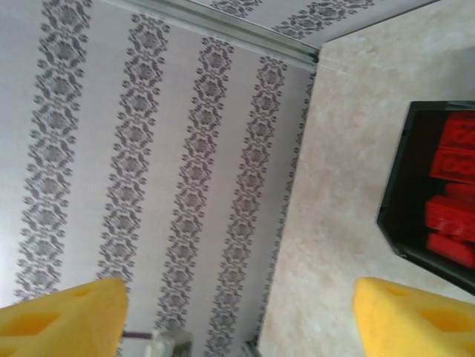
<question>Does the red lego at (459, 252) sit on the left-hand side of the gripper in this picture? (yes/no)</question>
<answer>no</answer>
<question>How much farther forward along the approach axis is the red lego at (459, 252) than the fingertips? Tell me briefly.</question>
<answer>16.5 centimetres.</answer>
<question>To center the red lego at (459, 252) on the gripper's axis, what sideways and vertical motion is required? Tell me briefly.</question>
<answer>Shift 22.6 centimetres to the right and 12.1 centimetres down.</answer>
